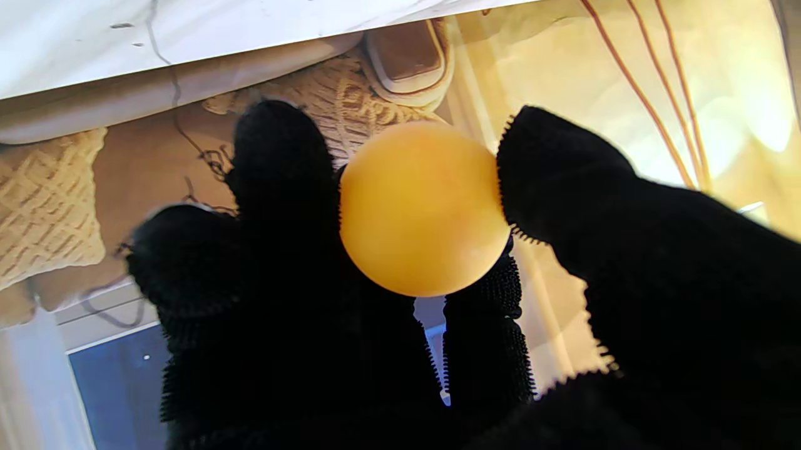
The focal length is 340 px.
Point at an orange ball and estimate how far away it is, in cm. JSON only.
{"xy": [423, 230], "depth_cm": 8.9}
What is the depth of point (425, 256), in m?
0.090
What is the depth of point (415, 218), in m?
0.088
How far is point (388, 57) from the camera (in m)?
0.485
